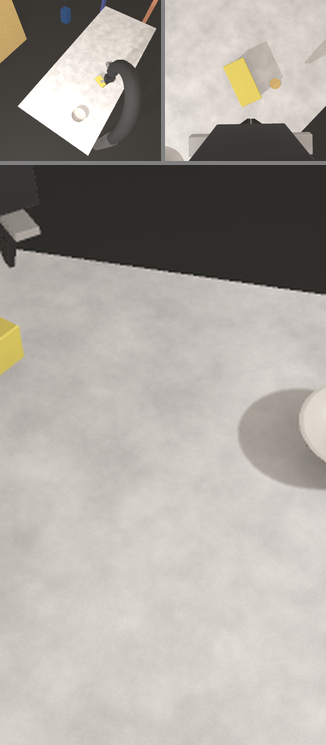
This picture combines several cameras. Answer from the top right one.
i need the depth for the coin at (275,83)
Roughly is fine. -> about 227 mm
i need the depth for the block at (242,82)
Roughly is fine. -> about 199 mm
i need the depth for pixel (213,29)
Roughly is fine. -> about 237 mm
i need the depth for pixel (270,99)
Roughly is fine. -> about 230 mm
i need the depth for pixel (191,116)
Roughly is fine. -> about 242 mm
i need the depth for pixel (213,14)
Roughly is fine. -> about 236 mm
